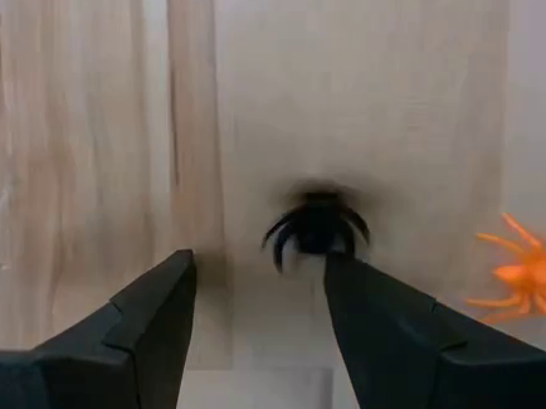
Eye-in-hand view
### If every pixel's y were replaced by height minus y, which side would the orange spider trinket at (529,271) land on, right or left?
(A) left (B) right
B

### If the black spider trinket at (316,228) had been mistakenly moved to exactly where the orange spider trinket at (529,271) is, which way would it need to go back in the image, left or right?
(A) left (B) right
A

